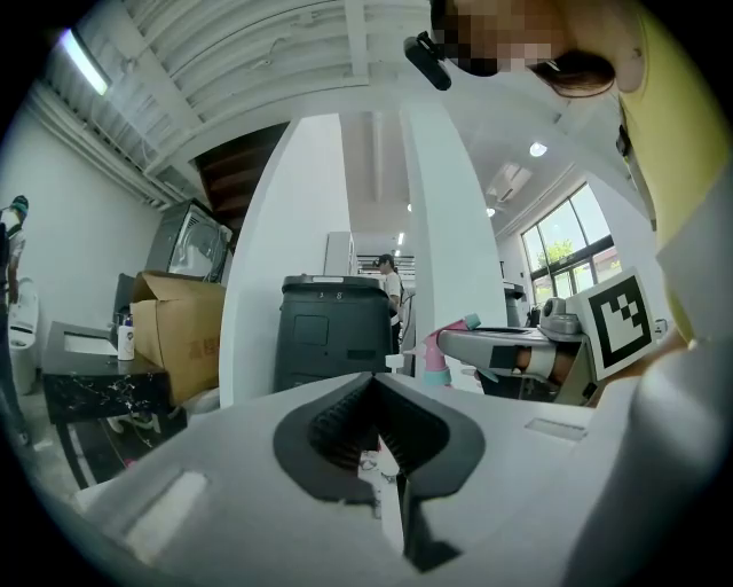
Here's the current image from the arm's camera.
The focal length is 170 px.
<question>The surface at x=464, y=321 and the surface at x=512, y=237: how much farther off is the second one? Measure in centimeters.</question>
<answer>532</answer>
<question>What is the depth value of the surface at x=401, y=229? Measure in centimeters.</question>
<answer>630</answer>
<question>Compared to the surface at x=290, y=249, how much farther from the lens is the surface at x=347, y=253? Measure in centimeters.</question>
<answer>76</answer>
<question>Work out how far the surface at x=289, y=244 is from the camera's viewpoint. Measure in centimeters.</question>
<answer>109</answer>
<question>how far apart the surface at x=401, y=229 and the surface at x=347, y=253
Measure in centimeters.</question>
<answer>505</answer>
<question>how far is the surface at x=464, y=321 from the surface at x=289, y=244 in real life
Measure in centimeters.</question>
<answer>118</answer>
